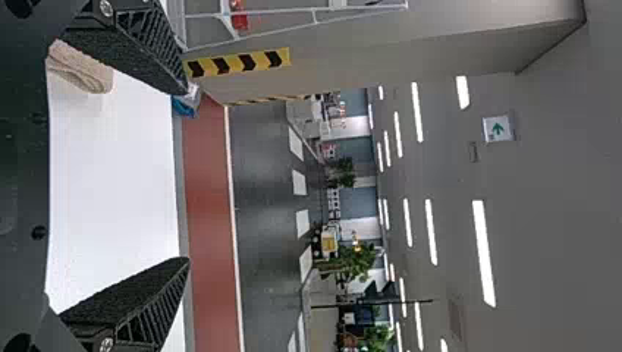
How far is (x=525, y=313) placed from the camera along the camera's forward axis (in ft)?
10.042

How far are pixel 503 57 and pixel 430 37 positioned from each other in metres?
0.807

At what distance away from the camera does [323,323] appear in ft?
28.995

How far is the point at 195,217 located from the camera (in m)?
2.334

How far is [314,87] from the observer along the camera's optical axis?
276.5 centimetres

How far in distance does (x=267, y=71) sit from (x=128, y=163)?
2065 mm

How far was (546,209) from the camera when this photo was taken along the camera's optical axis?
258.5cm

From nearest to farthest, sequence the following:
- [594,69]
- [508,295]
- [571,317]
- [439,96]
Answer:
[594,69] → [571,317] → [508,295] → [439,96]

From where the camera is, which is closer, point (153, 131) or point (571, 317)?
point (153, 131)

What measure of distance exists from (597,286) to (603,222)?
46.8cm

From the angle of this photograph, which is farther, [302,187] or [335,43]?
[302,187]

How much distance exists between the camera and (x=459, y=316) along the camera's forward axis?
198.49 inches

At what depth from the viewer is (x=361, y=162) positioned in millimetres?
13859

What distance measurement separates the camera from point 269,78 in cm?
248.8

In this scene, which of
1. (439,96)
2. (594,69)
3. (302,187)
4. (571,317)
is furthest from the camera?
(302,187)

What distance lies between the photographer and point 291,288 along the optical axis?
569.8 cm

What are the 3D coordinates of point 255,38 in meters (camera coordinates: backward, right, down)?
(-2.192, -0.413, -0.938)

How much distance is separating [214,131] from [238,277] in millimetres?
1426

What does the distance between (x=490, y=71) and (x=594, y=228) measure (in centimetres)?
143.7

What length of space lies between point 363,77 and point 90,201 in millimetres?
2508

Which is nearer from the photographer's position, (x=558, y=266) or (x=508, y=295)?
(x=558, y=266)

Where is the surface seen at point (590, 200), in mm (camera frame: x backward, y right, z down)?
(-2110, 1836, 171)

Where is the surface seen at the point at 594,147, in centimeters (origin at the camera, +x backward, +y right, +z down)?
(-202.8, 179.2, -17.5)
